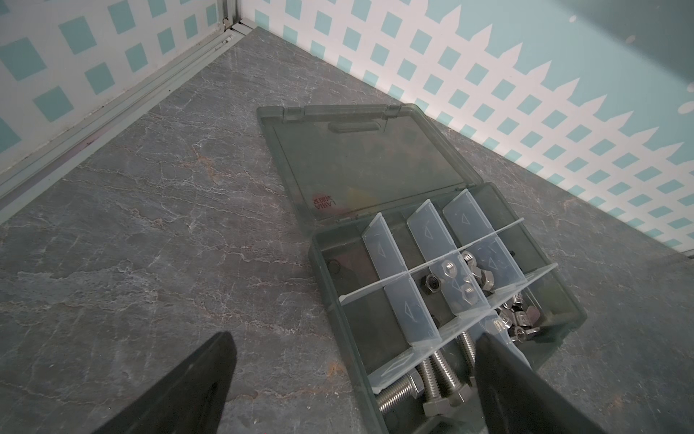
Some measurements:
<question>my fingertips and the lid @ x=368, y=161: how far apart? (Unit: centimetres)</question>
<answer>Estimated at 30 centimetres.</answer>
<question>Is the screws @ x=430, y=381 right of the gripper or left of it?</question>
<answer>Going by the photo, right.</answer>
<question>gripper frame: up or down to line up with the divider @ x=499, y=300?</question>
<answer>The gripper should go down.</answer>
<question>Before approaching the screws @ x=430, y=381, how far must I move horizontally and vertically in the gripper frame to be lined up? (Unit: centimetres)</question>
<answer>Move the gripper 8 centimetres right and 15 centimetres down.</answer>
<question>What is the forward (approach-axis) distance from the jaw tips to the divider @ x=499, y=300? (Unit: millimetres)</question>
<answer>About 131 millimetres.</answer>
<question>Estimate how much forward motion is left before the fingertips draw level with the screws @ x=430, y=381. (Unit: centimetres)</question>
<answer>8 centimetres forward.</answer>
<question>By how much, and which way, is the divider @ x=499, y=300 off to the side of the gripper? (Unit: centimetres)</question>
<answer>Looks like 16 centimetres right.</answer>
